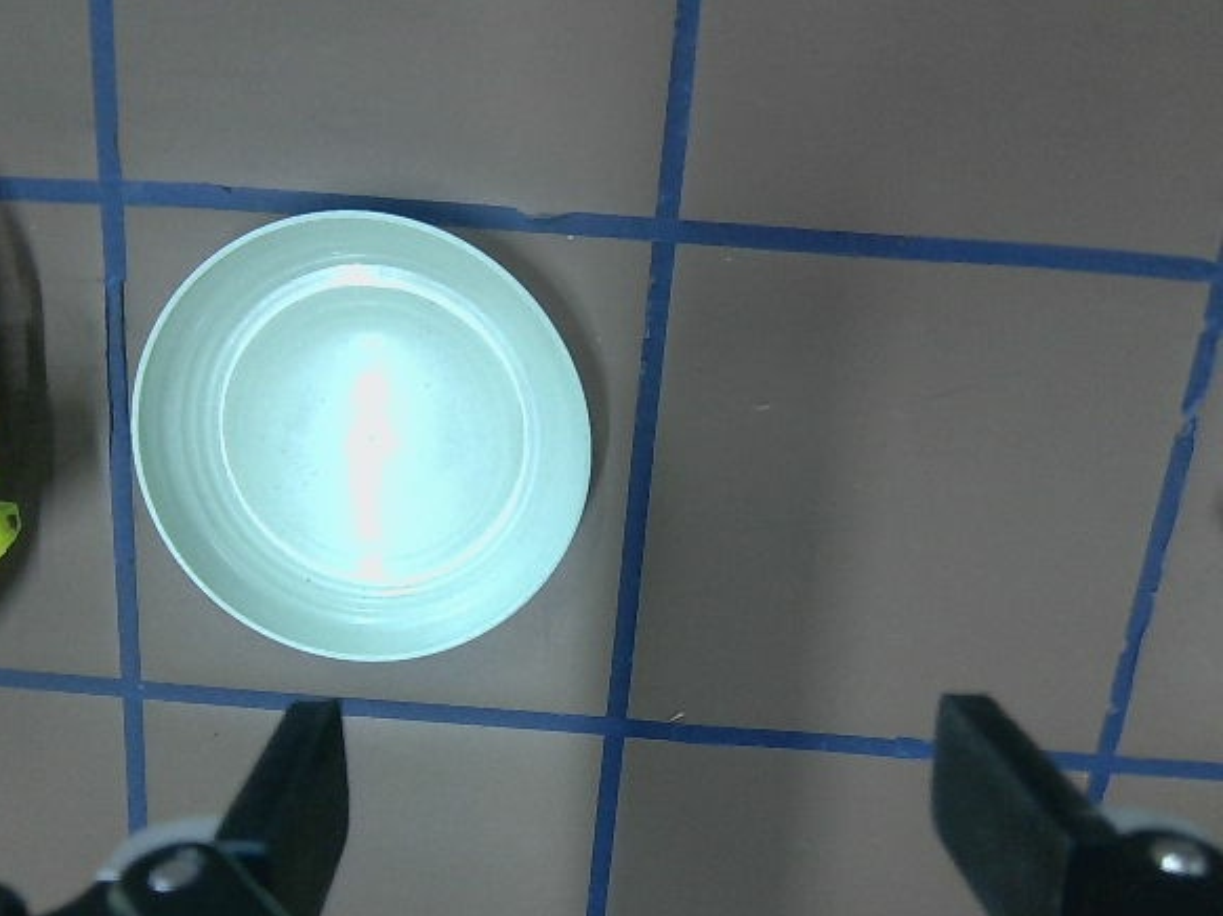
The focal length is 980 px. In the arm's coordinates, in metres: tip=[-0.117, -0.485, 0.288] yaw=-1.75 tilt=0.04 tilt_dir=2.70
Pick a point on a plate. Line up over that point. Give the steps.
Plate: pixel (362, 408)
Going straight down, the gripper lands at: (613, 410)
Error right in the picture ≈ -0.111 m
Error up in the picture ≈ 0.004 m
Picture right, in the arm's axes = (cos(yaw), sin(yaw)) = (cos(-1.75), sin(-1.75)) = (-0.178, -0.984)
Picture up, in the arm's axes = (-sin(yaw), cos(yaw)) = (0.984, -0.178)
Move = error right × picture right + error up × picture up = -0.111 × (-0.178, -0.984) + 0.004 × (0.984, -0.178) = (0.024, 0.109) m
New position = tip + move = (-0.117, -0.485) + (0.024, 0.109) = (-0.093, -0.376) m
Distance to move = √(0.024² + 0.109²) = 0.112 m
Lined up before the move (within 0.02 m)? 0.112 ≥ 0.02, so no
